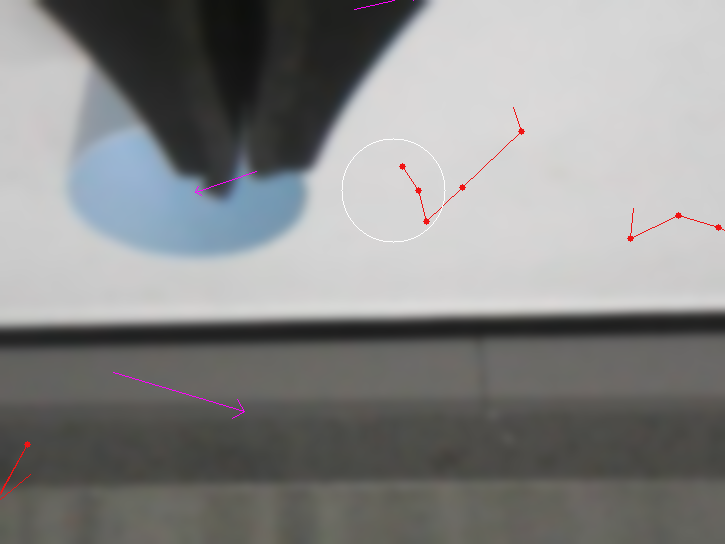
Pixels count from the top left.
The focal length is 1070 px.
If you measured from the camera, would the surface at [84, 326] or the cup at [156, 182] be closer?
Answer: The cup at [156, 182].
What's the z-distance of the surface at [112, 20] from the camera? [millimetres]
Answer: About 85 mm.
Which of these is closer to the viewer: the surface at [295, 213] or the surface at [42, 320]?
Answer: The surface at [295, 213].
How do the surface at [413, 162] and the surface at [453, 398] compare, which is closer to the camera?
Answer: The surface at [413, 162].
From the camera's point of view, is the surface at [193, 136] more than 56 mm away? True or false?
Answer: True.
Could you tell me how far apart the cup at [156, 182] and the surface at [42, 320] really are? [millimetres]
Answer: About 243 mm.
